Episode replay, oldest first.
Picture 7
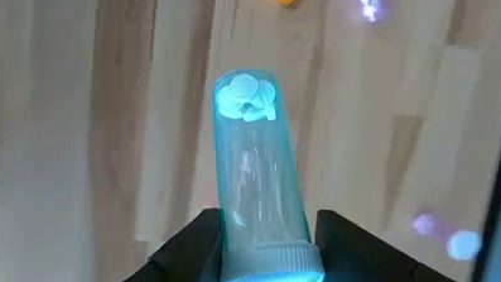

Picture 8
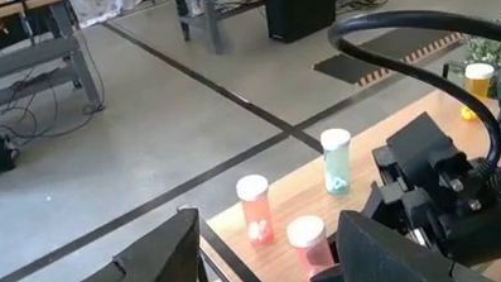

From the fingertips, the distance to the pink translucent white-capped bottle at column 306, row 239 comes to 18.3 cm.
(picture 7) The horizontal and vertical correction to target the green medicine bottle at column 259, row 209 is 0.5 cm to the left and 1.0 cm up.
